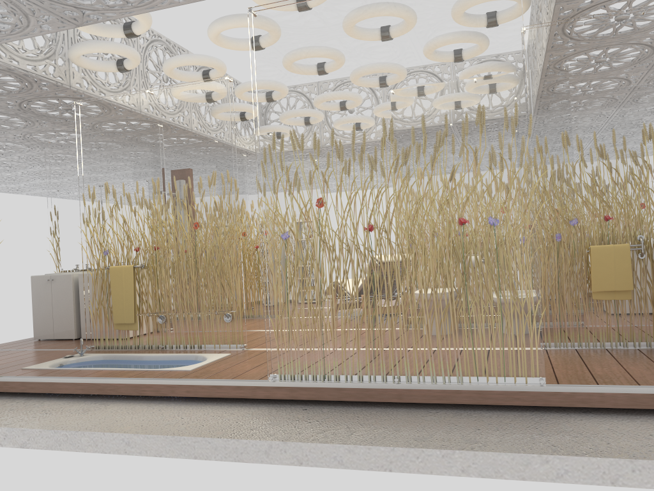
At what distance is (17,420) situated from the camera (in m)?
3.91

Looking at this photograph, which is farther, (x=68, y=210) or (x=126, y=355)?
(x=68, y=210)

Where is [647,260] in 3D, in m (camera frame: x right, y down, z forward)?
(2.44, 0.11, 4.31)

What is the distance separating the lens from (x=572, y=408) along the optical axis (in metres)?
3.47

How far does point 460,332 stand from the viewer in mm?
3519

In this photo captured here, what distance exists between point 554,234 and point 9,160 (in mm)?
9191

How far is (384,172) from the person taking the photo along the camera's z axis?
366 centimetres

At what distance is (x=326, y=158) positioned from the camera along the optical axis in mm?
3781

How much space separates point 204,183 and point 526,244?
3.22 meters

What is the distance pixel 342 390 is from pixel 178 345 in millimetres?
2378

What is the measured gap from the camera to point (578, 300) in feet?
14.6

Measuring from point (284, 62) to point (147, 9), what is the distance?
128 centimetres

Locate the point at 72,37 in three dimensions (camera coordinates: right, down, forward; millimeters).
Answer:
(-2776, -2267, 6177)

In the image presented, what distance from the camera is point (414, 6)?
142 inches

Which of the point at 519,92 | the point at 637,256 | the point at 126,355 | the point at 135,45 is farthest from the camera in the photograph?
the point at 135,45

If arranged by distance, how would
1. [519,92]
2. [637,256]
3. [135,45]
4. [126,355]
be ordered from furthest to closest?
1. [135,45]
2. [126,355]
3. [637,256]
4. [519,92]

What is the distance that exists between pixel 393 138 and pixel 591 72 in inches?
76.1

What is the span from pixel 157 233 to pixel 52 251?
2.79m

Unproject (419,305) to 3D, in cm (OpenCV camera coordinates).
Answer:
(59, 38, 359)

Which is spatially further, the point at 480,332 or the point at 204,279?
the point at 204,279

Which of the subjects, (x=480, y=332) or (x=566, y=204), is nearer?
(x=480, y=332)

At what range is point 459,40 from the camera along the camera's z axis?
3514mm

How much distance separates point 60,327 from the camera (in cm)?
685
